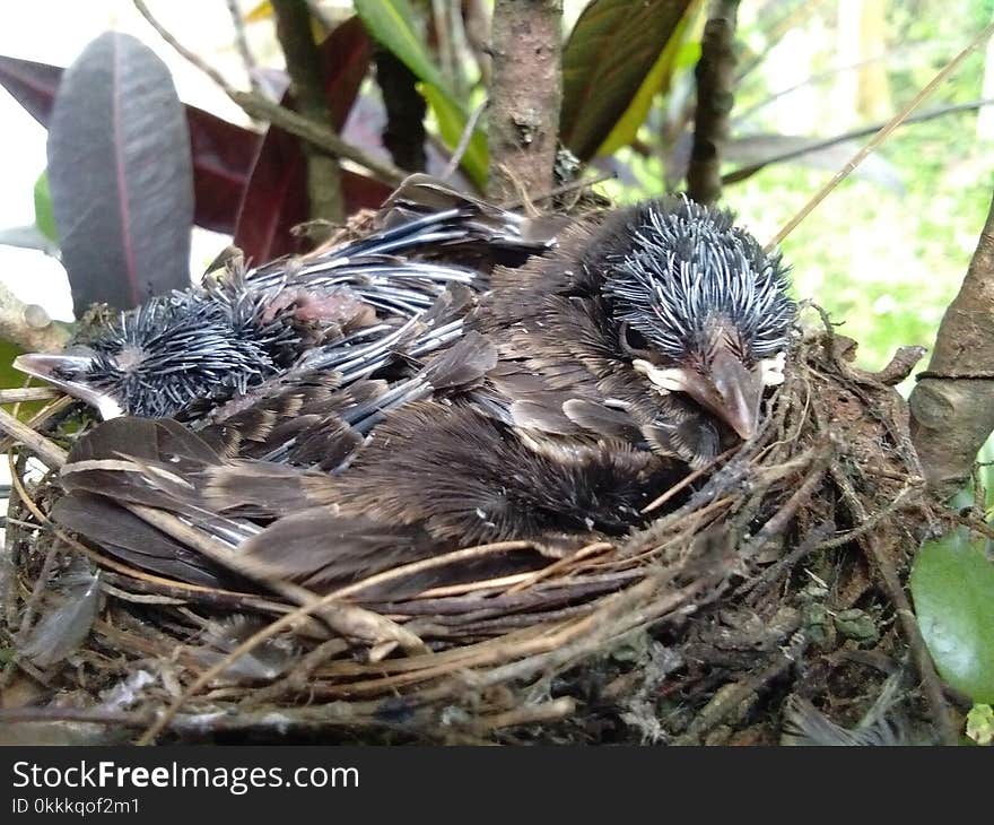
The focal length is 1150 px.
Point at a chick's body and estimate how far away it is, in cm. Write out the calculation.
Position in the image: (520, 407)
Edge pixels: (96, 537), (785, 288)
Size in pixels = √((785 - 96)² + (537 - 288)²) = 733 px
True size ≈ 9.6 cm
Depth = focal length × true size / size in pixels = 1150 × 9.6 / 733 = 15.1 cm
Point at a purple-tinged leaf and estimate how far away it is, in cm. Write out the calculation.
Position in the image: (121, 174)
Edge pixels: (114, 32), (125, 307)
Size in pixels = √((125 - 114)² + (307 - 32)²) = 275 px
True size ≈ 4.5 cm
Depth = focal length × true size / size in pixels = 1150 × 4.5 / 275 = 18.8 cm
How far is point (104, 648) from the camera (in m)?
0.143
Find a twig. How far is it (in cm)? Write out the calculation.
Position in the image: (900, 611)
Edge pixels: (835, 467), (955, 743)
Size in pixels = √((955 - 835)² + (743 - 467)²) = 301 px
True size ≈ 3.5 cm
Depth = focal length × true size / size in pixels = 1150 × 3.5 / 301 = 13.4 cm
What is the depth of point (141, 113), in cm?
18.9
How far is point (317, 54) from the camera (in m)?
0.202
